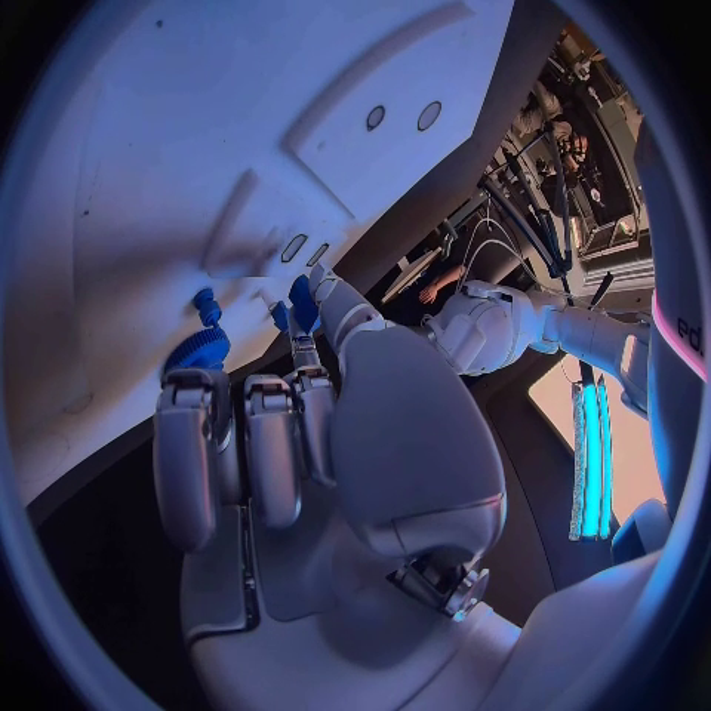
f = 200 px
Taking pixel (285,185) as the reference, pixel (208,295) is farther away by 0.02 m.
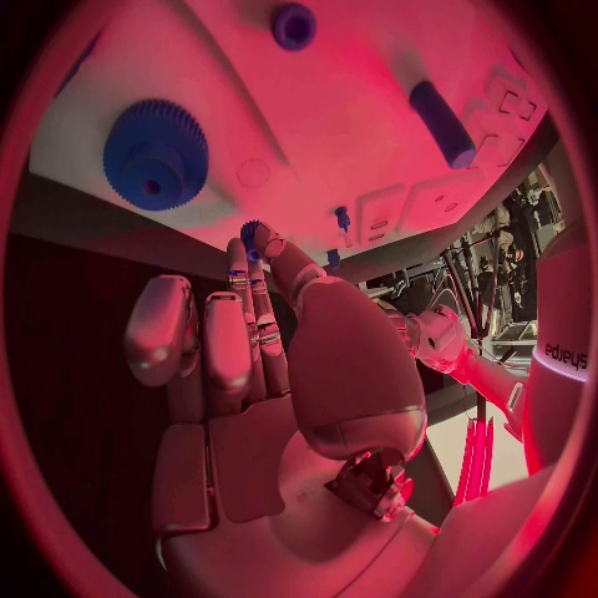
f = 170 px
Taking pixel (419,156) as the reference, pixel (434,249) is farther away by 0.32 m.
